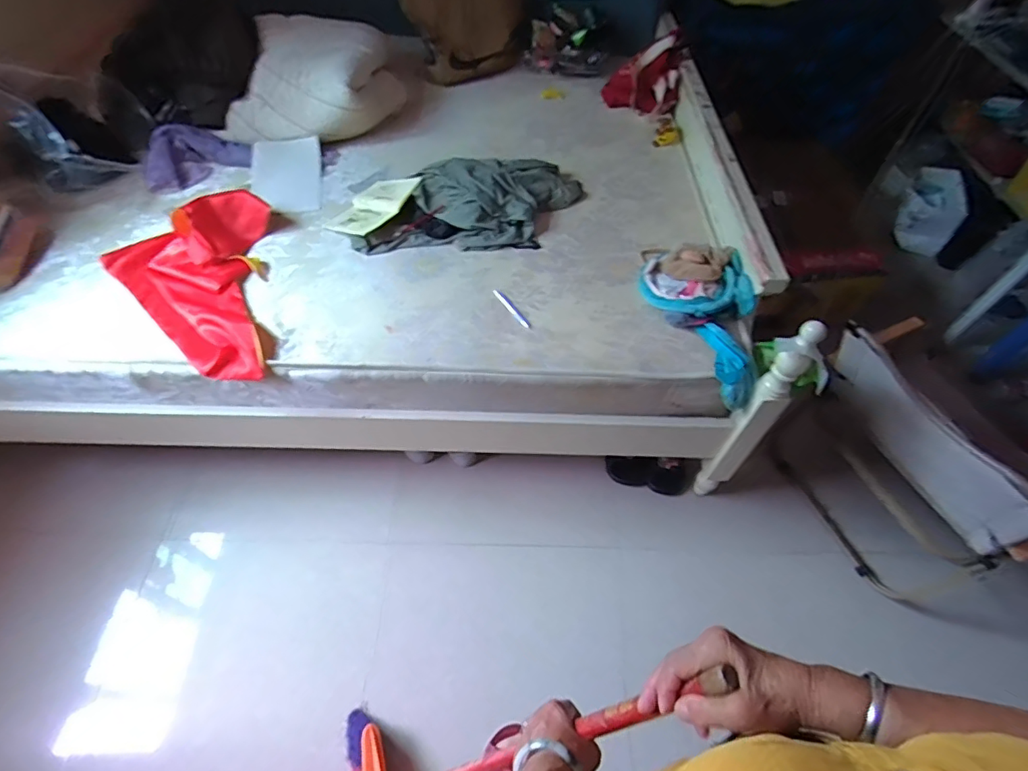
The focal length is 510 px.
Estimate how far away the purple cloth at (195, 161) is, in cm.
147.3
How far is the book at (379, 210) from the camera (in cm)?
139.2
